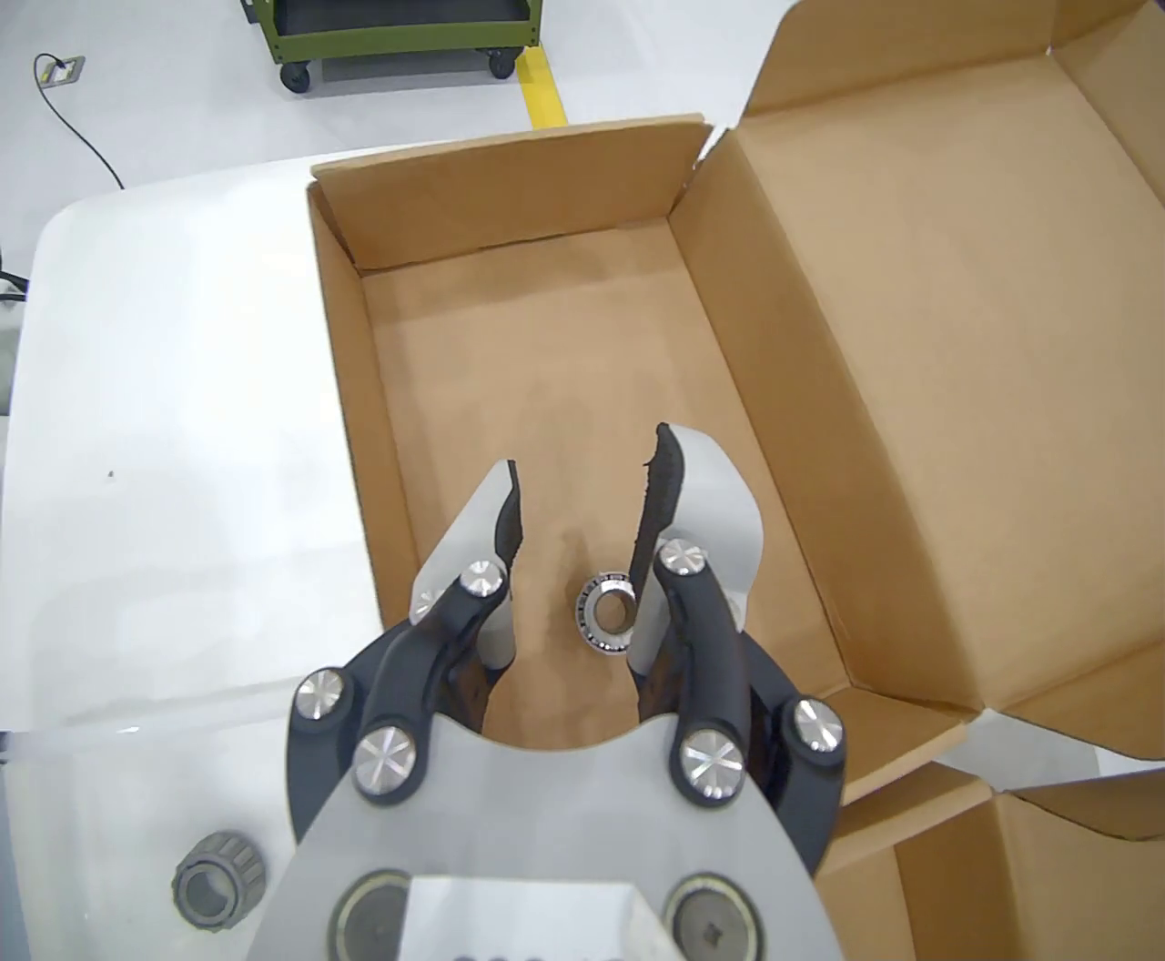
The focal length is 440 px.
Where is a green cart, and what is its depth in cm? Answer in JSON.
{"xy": [301, 31], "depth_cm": 92.9}
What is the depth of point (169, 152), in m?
0.97
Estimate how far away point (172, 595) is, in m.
0.20
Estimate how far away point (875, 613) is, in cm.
19.3
